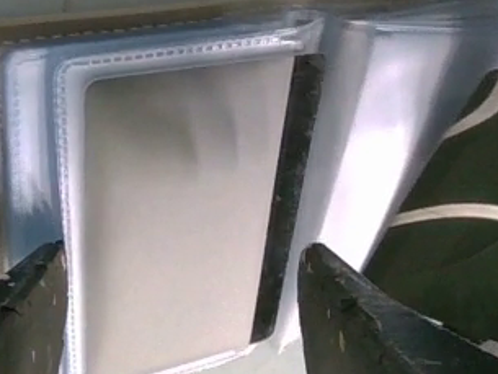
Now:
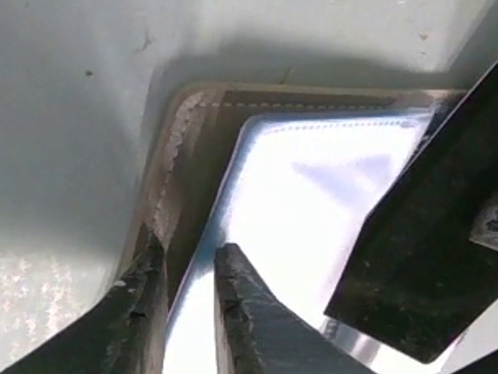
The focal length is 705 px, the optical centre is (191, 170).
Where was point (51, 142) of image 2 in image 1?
out of view
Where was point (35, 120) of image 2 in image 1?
out of view
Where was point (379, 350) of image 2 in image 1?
hidden
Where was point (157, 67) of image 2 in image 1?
out of view
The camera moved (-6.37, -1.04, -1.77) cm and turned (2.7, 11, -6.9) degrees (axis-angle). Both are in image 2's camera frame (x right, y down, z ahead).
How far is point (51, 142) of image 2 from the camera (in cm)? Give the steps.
Match in image 1: out of view, so can't triangulate
Depth by eye ≈ 12.2 cm
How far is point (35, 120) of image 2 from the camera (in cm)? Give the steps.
Match in image 1: out of view, so can't triangulate
Depth by eye ≈ 11.8 cm
